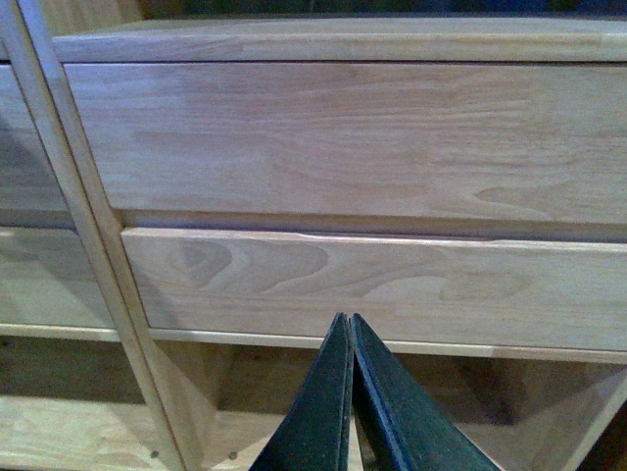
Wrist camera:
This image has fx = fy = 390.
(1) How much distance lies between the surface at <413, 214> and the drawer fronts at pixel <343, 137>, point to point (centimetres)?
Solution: Around 10 cm.
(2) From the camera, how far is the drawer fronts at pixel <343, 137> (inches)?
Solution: The depth is 13 in.
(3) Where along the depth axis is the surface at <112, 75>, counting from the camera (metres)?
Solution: 0.31 m or so.
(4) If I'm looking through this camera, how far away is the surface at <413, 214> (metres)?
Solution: About 0.36 m from the camera.
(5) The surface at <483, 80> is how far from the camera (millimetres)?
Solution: Depth: 290 mm.
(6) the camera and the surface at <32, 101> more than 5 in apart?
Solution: yes
